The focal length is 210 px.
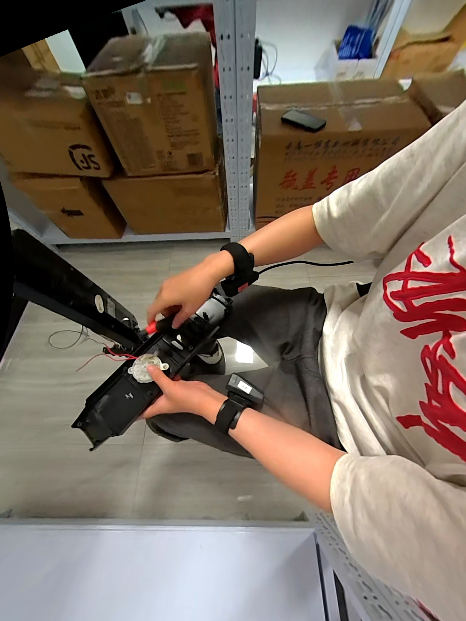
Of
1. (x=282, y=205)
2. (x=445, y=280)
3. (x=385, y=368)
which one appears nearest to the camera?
(x=445, y=280)

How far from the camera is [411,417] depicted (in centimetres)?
28.7

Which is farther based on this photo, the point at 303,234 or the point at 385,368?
the point at 303,234

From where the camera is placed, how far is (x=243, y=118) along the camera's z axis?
68.9 centimetres

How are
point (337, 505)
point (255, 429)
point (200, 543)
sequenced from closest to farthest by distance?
point (337, 505)
point (255, 429)
point (200, 543)

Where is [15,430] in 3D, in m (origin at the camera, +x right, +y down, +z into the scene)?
(-0.946, 0.522, 0.919)

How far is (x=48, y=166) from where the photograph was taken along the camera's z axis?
822mm

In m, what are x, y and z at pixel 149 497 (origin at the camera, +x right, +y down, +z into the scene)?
(-0.323, 0.722, 0.815)

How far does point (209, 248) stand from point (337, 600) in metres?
1.442

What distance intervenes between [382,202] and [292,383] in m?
0.331

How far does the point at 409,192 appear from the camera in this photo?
9.70 inches

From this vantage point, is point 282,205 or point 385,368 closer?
point 385,368

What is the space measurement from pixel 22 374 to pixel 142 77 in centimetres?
129.4

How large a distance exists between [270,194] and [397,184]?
2.541 ft

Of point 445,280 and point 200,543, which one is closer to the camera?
point 445,280

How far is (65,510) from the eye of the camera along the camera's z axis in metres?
0.797

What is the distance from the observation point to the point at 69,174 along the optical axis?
0.853 meters

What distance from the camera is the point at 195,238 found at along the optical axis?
3.927 feet

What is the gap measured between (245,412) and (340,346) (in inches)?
8.29

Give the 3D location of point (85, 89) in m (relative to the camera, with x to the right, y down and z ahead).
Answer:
(-0.480, -0.720, 0.689)

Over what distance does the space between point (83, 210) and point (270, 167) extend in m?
0.885

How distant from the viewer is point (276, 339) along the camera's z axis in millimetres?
472

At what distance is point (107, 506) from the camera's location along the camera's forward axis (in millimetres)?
786
